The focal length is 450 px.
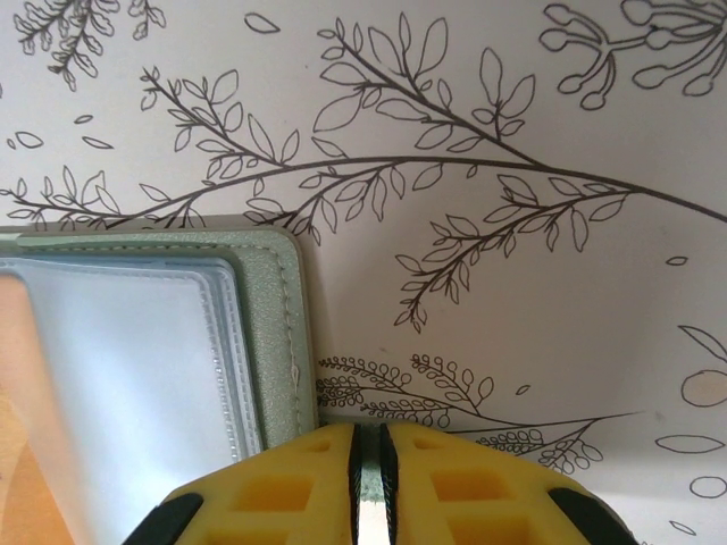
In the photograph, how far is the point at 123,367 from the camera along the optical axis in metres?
0.09

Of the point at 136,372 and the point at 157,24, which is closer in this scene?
the point at 157,24

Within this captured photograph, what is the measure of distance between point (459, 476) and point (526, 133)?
2.18 inches

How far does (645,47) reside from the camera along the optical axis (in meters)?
0.06

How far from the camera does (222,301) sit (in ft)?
0.27

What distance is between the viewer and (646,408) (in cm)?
8.1

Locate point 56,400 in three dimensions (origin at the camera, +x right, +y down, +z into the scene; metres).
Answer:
(-0.070, 0.029, 0.099)

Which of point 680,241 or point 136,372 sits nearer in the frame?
point 680,241

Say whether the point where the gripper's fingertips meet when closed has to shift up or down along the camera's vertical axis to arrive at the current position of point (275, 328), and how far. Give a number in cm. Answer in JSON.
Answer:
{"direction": "up", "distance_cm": 2.5}

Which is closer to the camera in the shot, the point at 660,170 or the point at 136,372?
the point at 660,170

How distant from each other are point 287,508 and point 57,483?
0.253ft

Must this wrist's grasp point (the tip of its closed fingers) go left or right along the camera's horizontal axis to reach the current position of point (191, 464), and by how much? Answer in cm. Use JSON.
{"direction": "left", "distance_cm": 4.1}

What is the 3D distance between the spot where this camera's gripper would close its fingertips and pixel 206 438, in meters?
0.04

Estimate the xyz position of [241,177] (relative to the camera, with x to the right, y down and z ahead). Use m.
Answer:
(-0.022, -0.017, 0.078)

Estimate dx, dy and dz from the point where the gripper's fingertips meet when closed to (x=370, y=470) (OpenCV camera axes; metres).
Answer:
(0.000, 0.008, 0.003)

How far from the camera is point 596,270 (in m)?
0.07

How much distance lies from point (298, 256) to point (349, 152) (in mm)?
21

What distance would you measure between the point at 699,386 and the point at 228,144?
93 mm

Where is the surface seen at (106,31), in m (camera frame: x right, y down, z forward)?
(-0.043, -0.040, 0.073)

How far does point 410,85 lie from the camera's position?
6.9 cm

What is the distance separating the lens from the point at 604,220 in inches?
2.80

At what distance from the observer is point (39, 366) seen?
96 mm

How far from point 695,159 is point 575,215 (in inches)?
0.72

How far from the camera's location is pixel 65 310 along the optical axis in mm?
90

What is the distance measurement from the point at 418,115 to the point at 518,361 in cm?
4.8
